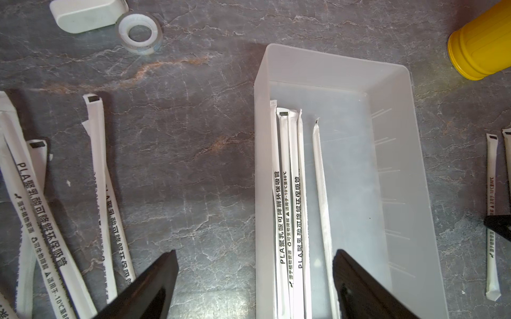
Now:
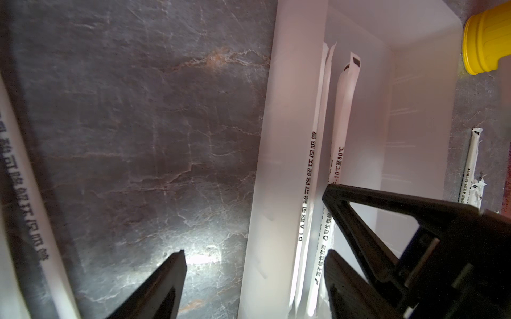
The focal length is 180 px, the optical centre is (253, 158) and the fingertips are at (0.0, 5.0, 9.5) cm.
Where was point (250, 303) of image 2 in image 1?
out of view
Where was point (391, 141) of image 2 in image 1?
[381, 168]
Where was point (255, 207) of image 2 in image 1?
[257, 242]
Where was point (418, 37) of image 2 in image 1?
[377, 81]
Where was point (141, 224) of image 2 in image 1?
[180, 261]
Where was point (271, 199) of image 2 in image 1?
[262, 235]
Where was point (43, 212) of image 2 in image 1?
[129, 256]
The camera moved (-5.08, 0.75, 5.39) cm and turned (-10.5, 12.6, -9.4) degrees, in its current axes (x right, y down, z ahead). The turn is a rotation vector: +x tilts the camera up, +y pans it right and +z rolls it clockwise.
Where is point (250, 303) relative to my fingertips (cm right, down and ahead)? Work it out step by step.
Same point in image 1: out of view, so can't triangulate
Depth by eye ≈ 13.2 cm
Right of the camera ≈ -0.2 cm
Down from the camera ≈ 10.0 cm
From the fingertips = (right, down, depth) - fingertips = (-0.2, 10.0, 13.2) - (0.0, 5.0, 9.5) = (-0.2, 5.0, 3.7) cm
Between the fingers? no
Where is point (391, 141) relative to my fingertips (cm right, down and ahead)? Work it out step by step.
Same point in image 1: (381, 168)
Lens distortion: small
Corrected for the turn = (381, 168) rotated by (10.5, -12.6, 9.4) degrees = (328, 151)
Shift in x = 328 - 391 = -63 px
Pixels from centre = 328 - 253 = 75 px
Depth = (focal length * move right - pixels from centre * move ahead) / shift = (180 * (-5.08) - 75 * 5.39) / (-63) = (-914.4 - 404.25) / (-63) = -1318.65 / (-63) = 20.9 cm
Right of the camera ≈ 16.2 cm
Down from the camera ≈ -1.9 cm
From the fingertips = (right, down, depth) - fingertips = (16.2, -1.9, 20.9) - (0.0, 5.0, 9.5) = (16.2, -6.9, 11.4) cm
Between the fingers? no
